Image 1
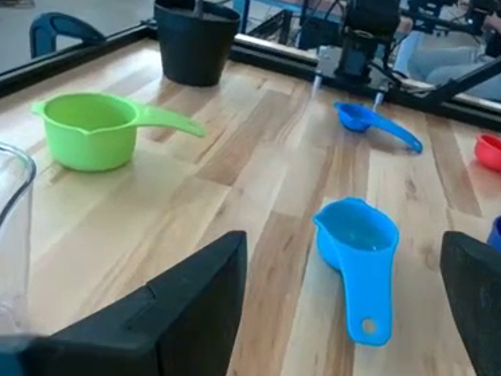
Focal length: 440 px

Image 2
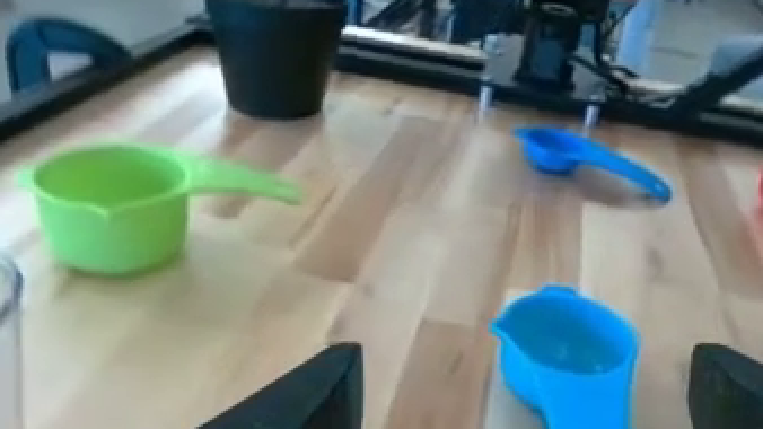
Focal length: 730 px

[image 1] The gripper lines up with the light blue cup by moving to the right.
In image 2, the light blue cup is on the right.
